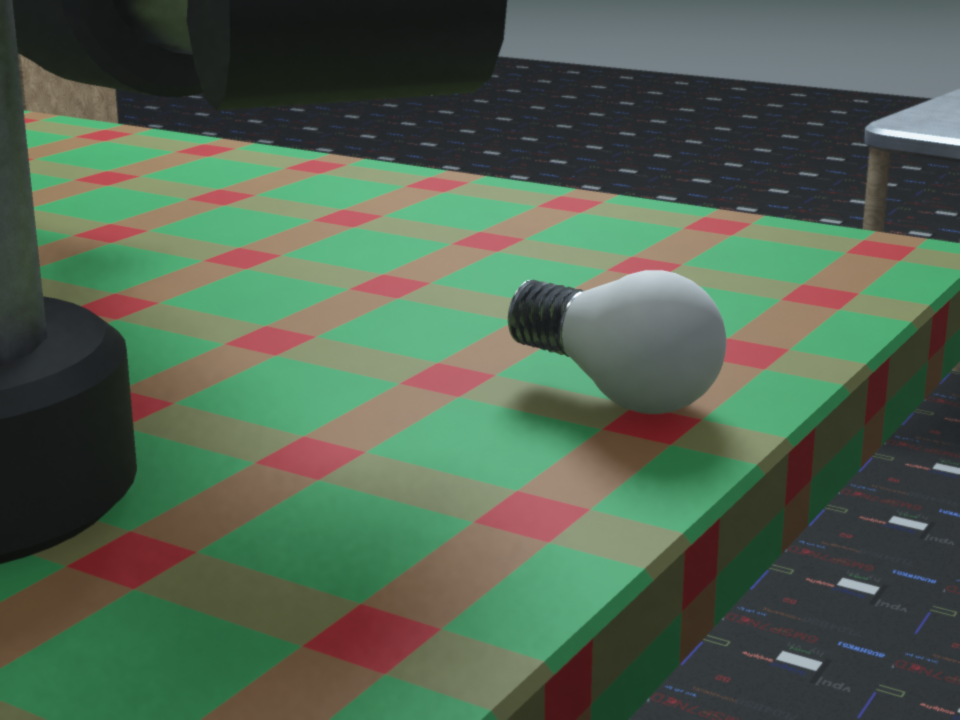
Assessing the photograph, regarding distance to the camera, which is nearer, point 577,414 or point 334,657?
point 334,657

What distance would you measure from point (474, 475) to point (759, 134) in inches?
158.41

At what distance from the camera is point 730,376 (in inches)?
15.44

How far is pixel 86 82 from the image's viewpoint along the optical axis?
0.431 meters

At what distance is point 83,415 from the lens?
0.299 metres

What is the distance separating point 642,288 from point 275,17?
0.102 meters

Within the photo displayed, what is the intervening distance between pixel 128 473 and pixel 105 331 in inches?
1.17

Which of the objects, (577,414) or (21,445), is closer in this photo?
(21,445)

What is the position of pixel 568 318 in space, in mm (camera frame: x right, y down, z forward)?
(21, -10, 369)

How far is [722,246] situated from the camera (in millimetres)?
503

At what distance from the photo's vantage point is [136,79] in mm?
406

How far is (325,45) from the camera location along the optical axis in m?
0.334

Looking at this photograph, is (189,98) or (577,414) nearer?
(577,414)

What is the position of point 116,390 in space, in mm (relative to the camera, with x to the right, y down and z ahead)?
(-73, 6, 310)

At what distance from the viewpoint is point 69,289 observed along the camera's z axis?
46.1cm

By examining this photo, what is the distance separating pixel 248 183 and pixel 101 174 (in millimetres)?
61

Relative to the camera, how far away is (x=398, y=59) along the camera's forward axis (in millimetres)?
344
